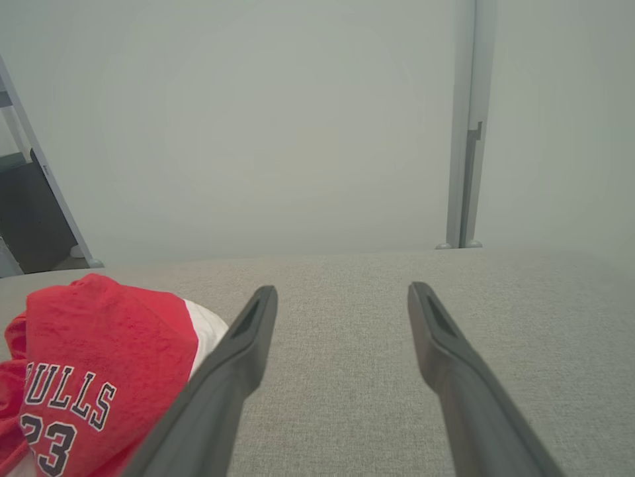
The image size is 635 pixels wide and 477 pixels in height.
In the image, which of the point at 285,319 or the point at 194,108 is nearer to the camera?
the point at 285,319

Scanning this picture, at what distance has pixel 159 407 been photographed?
207mm

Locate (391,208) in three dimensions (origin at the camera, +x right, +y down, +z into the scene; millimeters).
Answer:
(170, -69, 756)

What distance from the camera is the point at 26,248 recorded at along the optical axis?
1453 mm

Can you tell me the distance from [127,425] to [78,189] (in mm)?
864

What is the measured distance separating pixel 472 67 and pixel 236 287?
59.3cm

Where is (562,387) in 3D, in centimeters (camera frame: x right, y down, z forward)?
(18.5, 11.2, 22.4)

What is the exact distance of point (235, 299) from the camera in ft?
1.27

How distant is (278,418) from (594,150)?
786mm

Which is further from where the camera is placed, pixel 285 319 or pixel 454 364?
pixel 285 319

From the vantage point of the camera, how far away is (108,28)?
70.0cm

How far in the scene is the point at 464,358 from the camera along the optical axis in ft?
0.24

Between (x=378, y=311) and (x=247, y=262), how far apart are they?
244 mm

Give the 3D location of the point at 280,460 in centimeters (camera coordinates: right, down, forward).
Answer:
(-2.5, 14.5, 20.2)

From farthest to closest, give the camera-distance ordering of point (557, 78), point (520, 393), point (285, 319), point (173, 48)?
point (173, 48), point (557, 78), point (285, 319), point (520, 393)

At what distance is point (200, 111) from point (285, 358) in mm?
632

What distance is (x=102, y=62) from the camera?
728 millimetres

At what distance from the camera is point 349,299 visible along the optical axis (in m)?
0.36

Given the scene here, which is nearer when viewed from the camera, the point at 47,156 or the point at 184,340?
the point at 184,340

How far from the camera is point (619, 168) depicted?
25.28 inches

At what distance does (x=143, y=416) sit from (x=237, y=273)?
268mm

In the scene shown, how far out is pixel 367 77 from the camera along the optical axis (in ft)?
2.17

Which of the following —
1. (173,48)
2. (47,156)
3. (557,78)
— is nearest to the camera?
(557,78)
